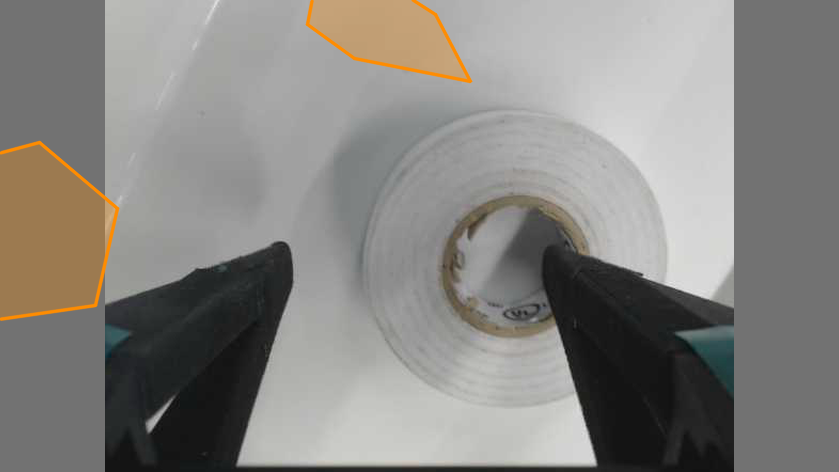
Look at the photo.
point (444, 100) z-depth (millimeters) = 172
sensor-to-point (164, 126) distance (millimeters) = 168
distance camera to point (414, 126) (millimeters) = 173
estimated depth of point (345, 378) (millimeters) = 189
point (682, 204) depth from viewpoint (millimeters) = 184
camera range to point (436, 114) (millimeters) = 173
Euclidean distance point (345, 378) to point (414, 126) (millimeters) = 72
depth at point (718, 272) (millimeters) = 190
